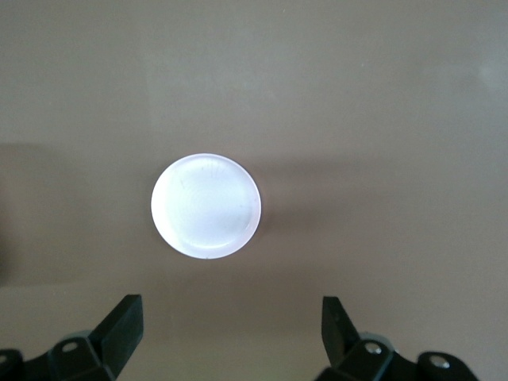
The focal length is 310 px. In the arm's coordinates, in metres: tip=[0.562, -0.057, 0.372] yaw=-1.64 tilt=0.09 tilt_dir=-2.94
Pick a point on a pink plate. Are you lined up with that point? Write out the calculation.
Pink plate: pixel (205, 205)
Spot straight below the gripper: (242, 183)
Gap right in the picture ≈ -0.066 m
Gap up in the picture ≈ -0.038 m
Picture right, in the arm's axes = (cos(yaw), sin(yaw)) = (cos(-1.64), sin(-1.64)) = (-0.069, -0.998)
Picture up, in the arm's axes = (-sin(yaw), cos(yaw)) = (0.998, -0.069)
Move = gap right * picture right + gap up * picture up = -0.066 * (-0.069, -0.998) + (-0.038) * (0.998, -0.069) = (-0.033, 0.068) m
Goal = tip + move = (0.562, -0.057) + (-0.033, 0.068) = (0.529, 0.011) m
Length of the move = sqrt((-0.033)^2 + 0.068^2) = 0.076 m
Lined up (within 0.02 m)? 0.076 >= 0.02, so no
